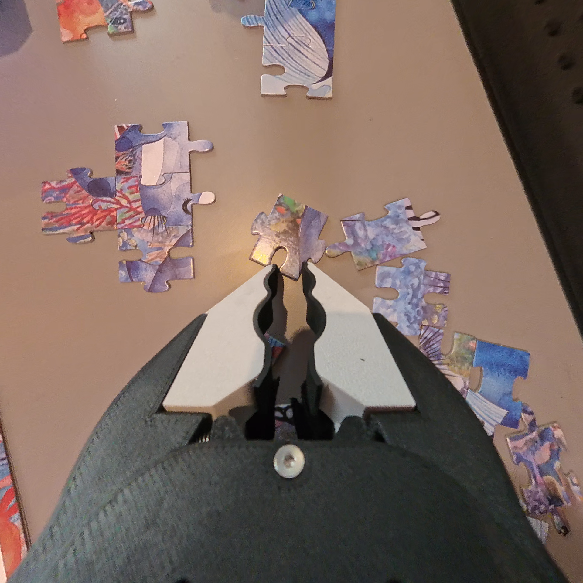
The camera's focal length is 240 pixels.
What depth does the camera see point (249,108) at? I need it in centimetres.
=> About 16 cm.
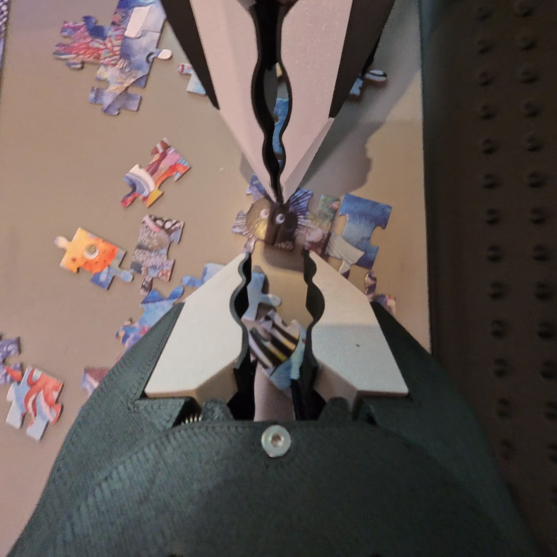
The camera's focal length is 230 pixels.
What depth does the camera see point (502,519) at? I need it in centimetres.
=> About 4 cm.
